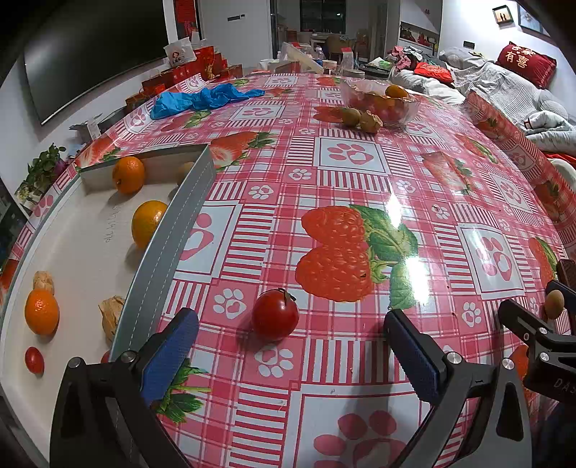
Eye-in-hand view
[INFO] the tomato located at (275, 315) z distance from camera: 9.7cm.
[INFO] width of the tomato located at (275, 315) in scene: 2.3cm.
